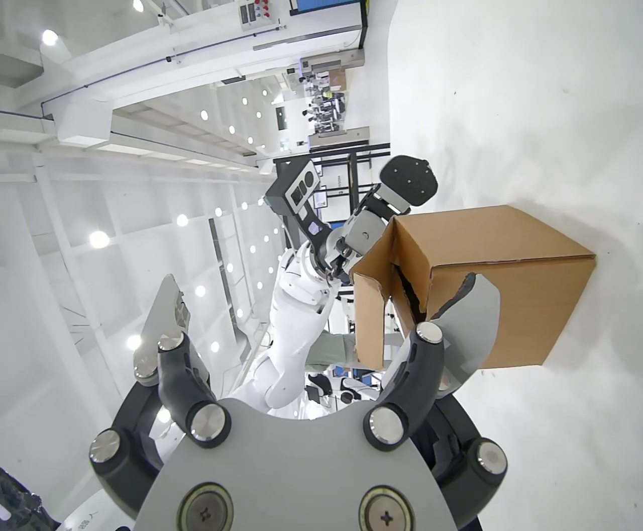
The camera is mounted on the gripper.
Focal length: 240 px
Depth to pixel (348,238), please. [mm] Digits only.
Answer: 259
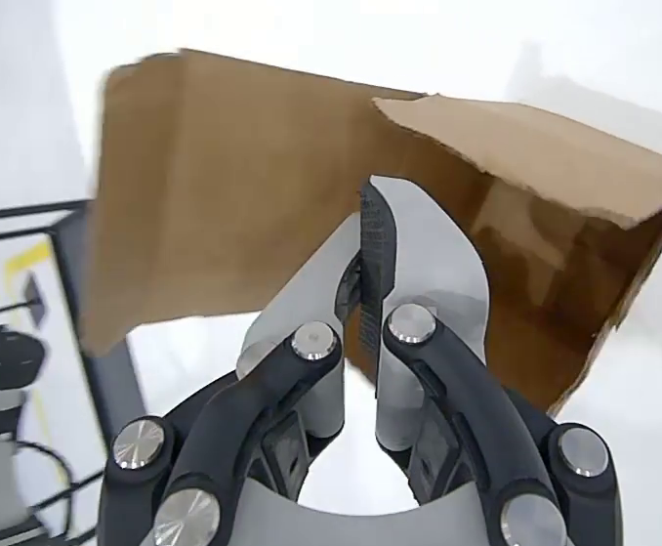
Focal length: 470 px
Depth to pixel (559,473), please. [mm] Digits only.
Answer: 71
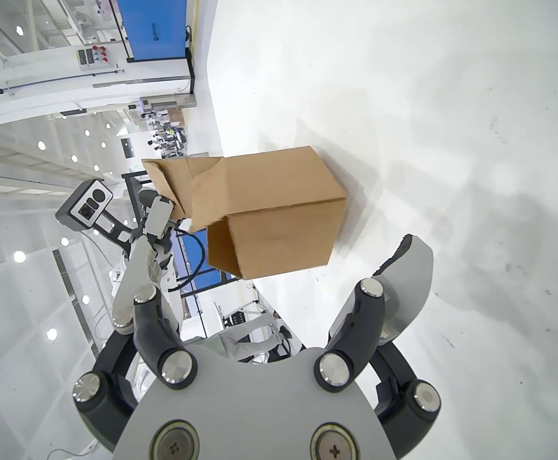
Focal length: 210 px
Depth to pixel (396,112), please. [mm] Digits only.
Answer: 127
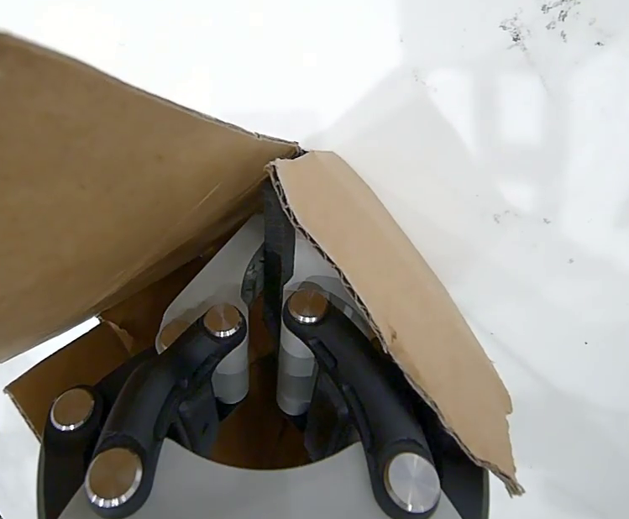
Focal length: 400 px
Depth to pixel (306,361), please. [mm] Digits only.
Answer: 91
